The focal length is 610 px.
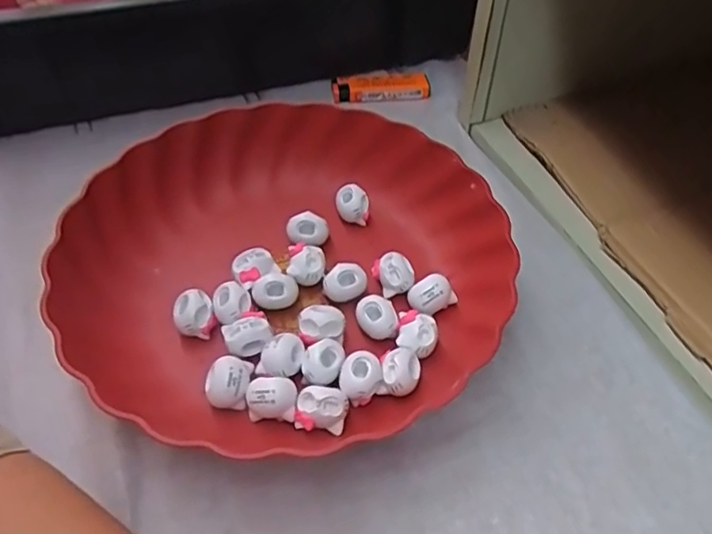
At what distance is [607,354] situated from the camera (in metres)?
0.344

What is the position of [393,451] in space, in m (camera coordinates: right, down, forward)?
(0.019, 0.092, 0.305)

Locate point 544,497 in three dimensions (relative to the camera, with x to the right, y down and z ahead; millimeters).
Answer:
(92, 112, 293)

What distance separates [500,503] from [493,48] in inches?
12.22

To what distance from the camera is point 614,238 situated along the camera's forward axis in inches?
15.41

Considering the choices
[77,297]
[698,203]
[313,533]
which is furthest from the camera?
[698,203]

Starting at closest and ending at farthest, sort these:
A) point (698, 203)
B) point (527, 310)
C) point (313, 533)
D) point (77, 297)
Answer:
point (313, 533), point (77, 297), point (527, 310), point (698, 203)

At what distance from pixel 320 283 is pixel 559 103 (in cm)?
25.6

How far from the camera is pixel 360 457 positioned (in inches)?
11.90

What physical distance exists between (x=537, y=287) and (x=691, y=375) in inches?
3.94

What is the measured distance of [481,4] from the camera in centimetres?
41.7

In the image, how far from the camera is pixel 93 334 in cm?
31.2

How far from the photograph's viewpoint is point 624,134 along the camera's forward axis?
0.456m

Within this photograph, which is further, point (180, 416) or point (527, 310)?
point (527, 310)

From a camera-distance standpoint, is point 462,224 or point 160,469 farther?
point 462,224

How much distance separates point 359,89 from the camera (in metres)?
0.504

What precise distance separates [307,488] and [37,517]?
0.113m

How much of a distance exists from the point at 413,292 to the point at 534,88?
0.225m

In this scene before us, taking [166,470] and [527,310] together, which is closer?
[166,470]

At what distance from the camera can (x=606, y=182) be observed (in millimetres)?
425

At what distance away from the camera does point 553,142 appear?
0.455 meters

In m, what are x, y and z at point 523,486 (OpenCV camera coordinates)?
(0.083, 0.108, 0.296)

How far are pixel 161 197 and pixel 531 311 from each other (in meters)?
0.251
